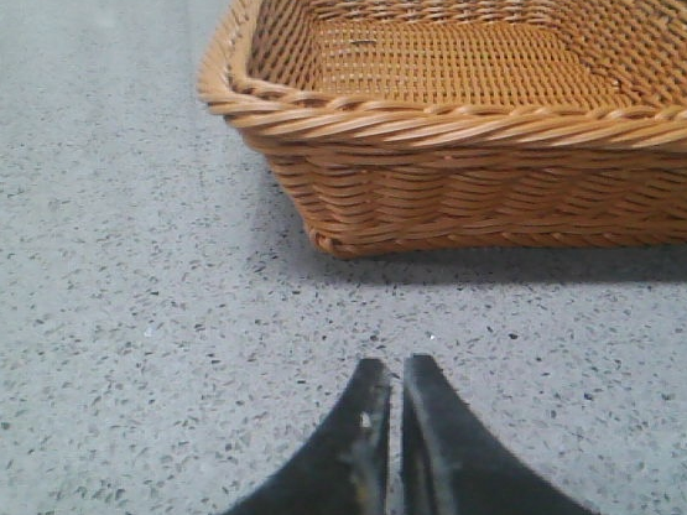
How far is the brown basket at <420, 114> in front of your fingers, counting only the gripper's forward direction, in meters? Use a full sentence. Moving straight along its axis, the tool tip reaches the level of the brown basket at <420, 114> after 0.07 m.
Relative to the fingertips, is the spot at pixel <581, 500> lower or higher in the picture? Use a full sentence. The spot at pixel <581, 500> is lower in the picture.
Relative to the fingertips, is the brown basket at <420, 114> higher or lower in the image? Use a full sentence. The brown basket at <420, 114> is higher in the image.
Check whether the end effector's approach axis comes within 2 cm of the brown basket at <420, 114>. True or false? False
